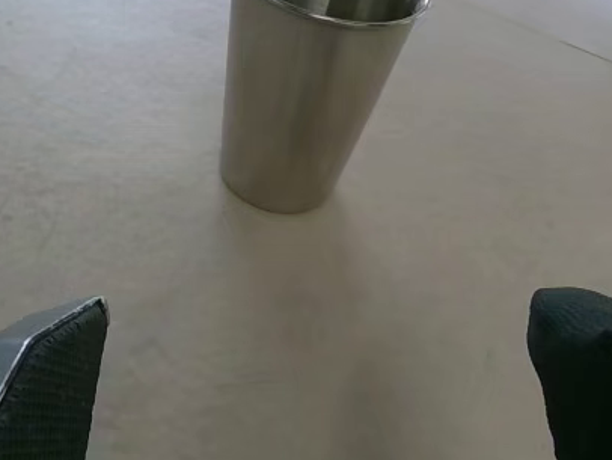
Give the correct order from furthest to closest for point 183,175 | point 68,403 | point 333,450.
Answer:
point 183,175 → point 333,450 → point 68,403

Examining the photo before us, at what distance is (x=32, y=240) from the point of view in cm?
16.7

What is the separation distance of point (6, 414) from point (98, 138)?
157 mm

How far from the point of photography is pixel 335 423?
151mm

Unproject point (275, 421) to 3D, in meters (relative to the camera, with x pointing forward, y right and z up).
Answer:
(0.147, -0.008, -0.048)

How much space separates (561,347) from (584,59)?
1.081ft

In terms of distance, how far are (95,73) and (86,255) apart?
0.315 ft

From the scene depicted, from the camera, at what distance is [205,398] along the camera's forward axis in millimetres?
146

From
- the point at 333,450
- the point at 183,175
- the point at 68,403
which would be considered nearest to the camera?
the point at 68,403

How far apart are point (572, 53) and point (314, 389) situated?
30.1 cm

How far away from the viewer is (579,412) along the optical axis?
0.084 metres

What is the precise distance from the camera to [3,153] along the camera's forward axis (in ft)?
0.620

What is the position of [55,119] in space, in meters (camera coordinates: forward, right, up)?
(0.207, -0.089, 0.039)

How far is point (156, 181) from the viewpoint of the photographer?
19.8 centimetres

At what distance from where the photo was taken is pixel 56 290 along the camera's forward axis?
158 mm

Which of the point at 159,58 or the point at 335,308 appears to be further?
the point at 159,58

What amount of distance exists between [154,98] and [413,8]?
10.2 centimetres

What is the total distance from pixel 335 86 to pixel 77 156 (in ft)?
0.291

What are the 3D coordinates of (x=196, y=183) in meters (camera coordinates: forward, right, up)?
(0.203, -0.037, 0.016)

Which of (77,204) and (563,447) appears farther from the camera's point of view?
(77,204)

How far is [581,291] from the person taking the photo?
94 mm

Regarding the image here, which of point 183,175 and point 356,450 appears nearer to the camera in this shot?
point 356,450

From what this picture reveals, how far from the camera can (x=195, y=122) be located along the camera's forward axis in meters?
0.226
